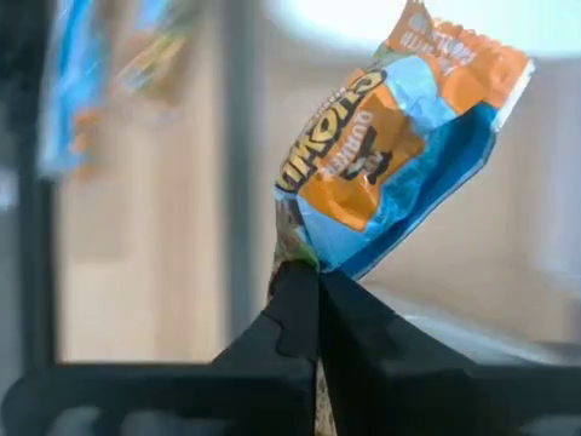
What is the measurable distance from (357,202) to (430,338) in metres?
0.038

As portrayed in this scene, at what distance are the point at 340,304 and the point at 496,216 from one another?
26.8 cm

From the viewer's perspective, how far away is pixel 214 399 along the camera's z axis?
3.5 cm

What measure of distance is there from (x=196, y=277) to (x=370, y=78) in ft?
0.734

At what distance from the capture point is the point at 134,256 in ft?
0.913

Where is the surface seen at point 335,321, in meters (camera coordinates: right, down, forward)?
(0.009, 0.020, 0.078)

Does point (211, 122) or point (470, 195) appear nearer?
point (211, 122)

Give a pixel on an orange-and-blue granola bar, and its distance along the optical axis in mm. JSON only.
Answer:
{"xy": [391, 158], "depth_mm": 94}

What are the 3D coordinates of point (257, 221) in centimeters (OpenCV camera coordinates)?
(-2.4, 0.2, 28.3)

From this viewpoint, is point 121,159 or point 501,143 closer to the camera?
point 121,159

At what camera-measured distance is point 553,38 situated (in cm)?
28.8

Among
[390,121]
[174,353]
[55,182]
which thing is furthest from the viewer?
[174,353]

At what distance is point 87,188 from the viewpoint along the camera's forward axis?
0.269 meters

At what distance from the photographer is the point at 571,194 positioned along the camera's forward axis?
30.6 centimetres

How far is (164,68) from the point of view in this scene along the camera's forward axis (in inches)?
10.28

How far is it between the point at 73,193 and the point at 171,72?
109 mm

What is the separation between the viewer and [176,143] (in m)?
0.270

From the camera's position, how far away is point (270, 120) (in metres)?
0.275
